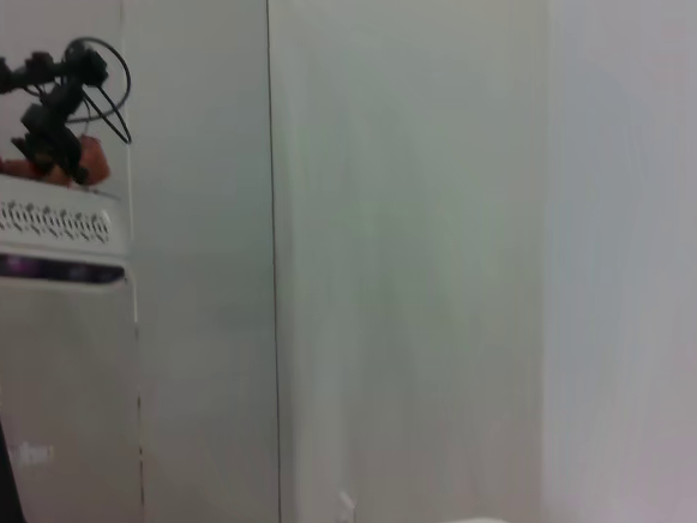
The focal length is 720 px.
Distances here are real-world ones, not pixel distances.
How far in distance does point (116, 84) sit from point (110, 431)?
2.233 ft

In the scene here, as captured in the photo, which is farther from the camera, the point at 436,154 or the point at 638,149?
the point at 436,154

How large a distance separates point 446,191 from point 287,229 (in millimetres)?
567

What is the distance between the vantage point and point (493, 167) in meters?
0.828

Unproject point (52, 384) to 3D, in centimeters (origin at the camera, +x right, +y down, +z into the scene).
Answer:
(-57.7, 24.0, 144.1)

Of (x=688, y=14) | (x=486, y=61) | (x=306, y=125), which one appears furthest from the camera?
(x=306, y=125)

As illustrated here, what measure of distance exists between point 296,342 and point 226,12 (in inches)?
26.37

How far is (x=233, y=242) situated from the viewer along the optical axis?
4.920ft

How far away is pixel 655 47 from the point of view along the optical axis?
23.36 inches

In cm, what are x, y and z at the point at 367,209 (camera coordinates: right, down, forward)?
(3.0, -8.1, 112.8)

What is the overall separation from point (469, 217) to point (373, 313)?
319 mm

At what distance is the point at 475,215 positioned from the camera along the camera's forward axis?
87.2 cm

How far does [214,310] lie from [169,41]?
1.762 ft

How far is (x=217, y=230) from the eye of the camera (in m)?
1.486

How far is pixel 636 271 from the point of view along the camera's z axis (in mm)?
647

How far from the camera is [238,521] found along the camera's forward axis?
5.172 ft

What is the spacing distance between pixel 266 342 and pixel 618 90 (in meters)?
1.054

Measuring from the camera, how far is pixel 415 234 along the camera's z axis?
3.302 feet

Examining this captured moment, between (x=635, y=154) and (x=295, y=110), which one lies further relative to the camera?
(x=295, y=110)

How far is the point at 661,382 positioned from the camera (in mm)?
640

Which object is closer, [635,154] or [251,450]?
[635,154]

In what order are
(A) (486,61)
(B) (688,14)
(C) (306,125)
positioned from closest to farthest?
(B) (688,14) < (A) (486,61) < (C) (306,125)

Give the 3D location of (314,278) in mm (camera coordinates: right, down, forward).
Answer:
(-62, 32, 1340)
